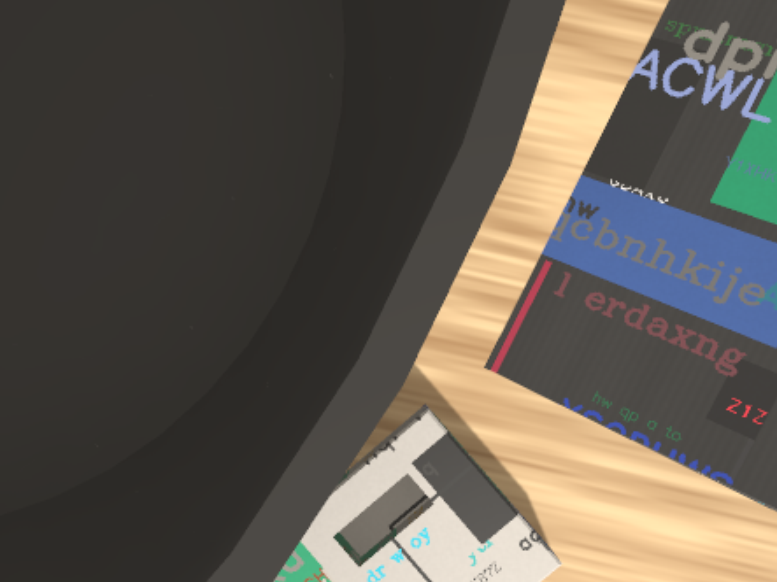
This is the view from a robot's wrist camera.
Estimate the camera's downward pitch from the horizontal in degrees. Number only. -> 86
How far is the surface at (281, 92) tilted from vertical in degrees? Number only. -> 90
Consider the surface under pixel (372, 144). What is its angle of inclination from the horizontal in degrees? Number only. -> 64
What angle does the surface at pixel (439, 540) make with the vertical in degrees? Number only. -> 90
